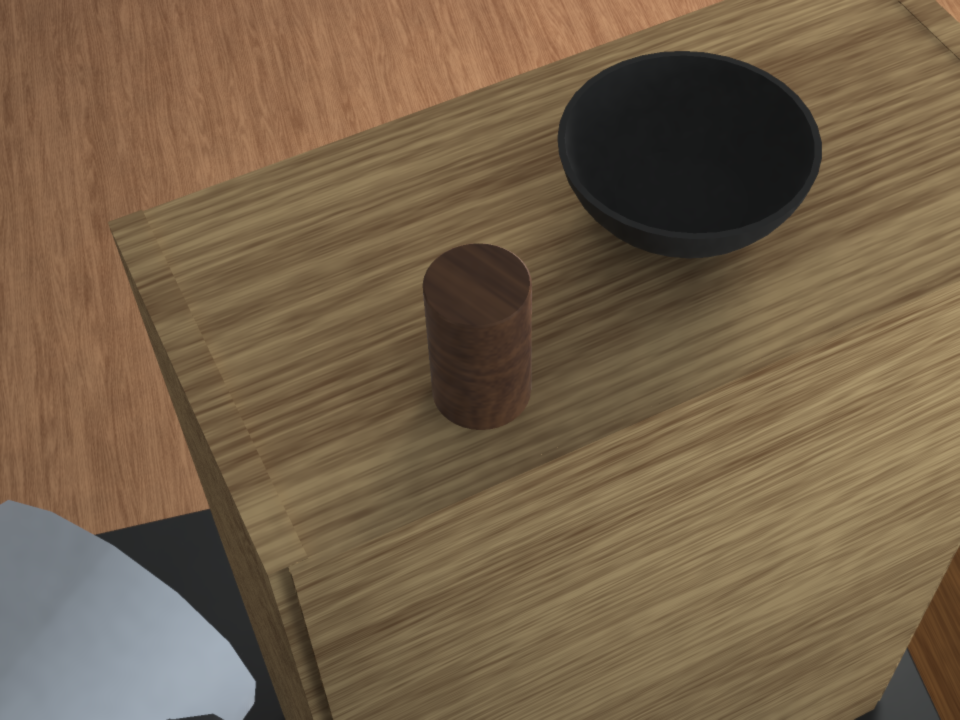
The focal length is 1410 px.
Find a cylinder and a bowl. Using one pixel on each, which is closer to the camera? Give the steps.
Cylinder: at (479, 334), depth: about 48.8 cm
Bowl: at (688, 152), depth: about 61.5 cm
Compare the depths: 48.8 < 61.5
Closer: cylinder
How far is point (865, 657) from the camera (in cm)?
92.3
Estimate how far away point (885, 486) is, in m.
0.71
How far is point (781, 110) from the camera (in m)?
0.59
